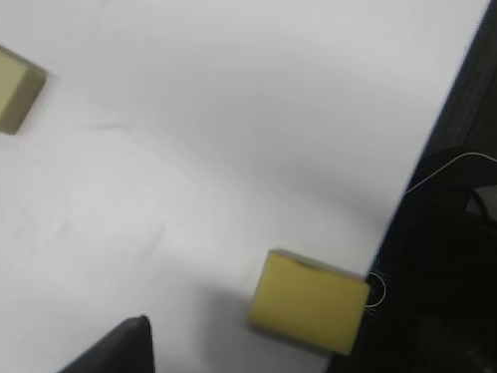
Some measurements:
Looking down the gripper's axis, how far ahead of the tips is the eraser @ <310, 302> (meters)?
0.023
